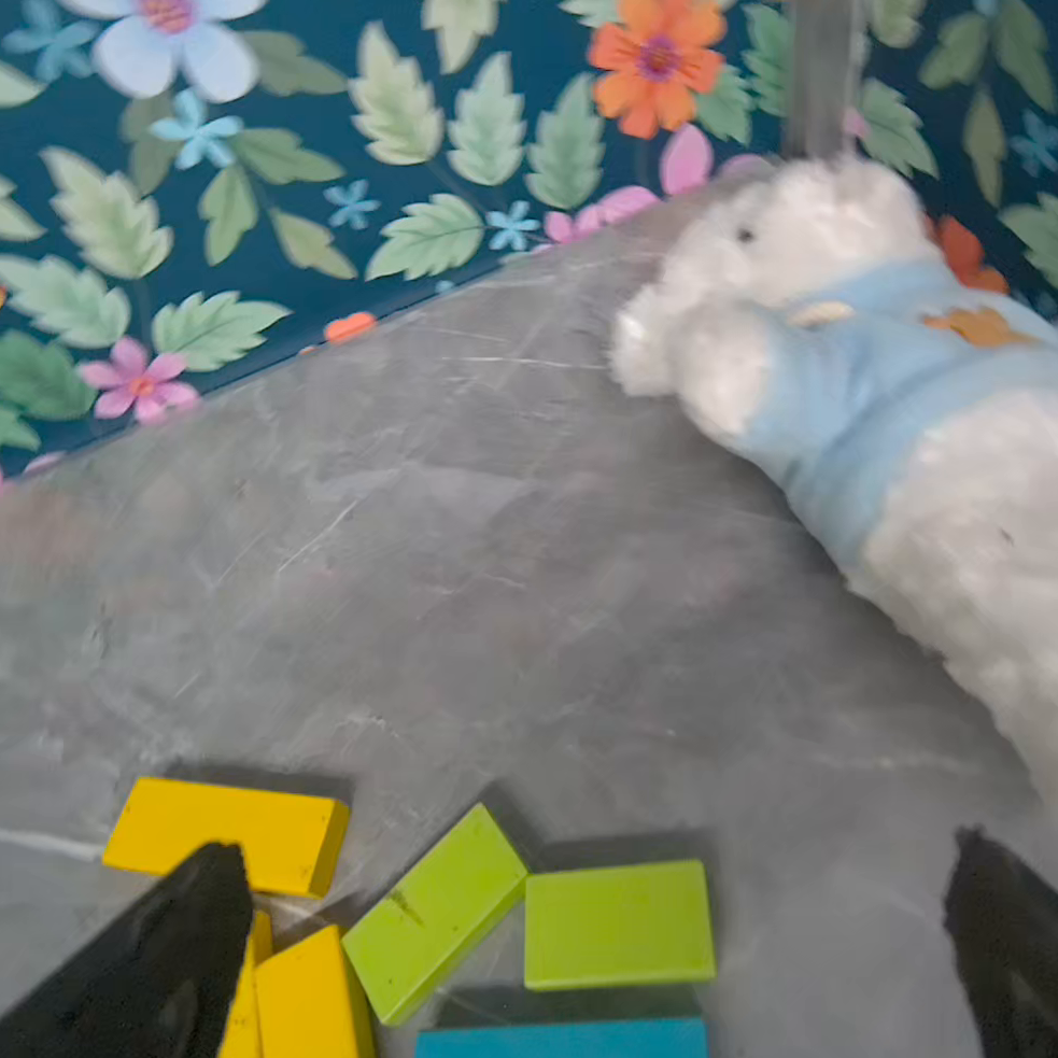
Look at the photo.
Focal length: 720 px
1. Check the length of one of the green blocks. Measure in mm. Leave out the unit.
61
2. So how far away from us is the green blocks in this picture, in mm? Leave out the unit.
234
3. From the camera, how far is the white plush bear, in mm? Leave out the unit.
190
